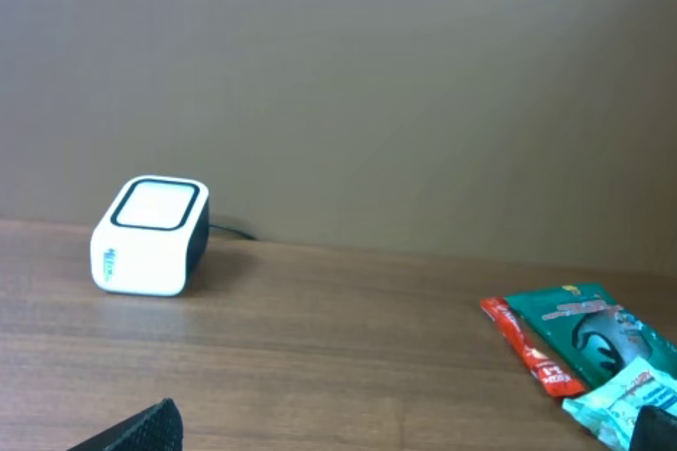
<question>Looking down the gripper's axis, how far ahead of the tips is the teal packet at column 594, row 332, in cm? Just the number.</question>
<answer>34.6</answer>
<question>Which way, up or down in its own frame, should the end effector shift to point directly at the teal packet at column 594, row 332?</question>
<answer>down</answer>
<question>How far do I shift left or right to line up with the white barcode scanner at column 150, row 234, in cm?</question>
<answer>25.3 to the left</answer>
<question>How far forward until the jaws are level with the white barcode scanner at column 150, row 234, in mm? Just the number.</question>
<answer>347</answer>
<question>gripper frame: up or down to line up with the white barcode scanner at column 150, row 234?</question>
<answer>down</answer>
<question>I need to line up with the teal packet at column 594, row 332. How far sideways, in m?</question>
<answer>0.197 to the right</answer>
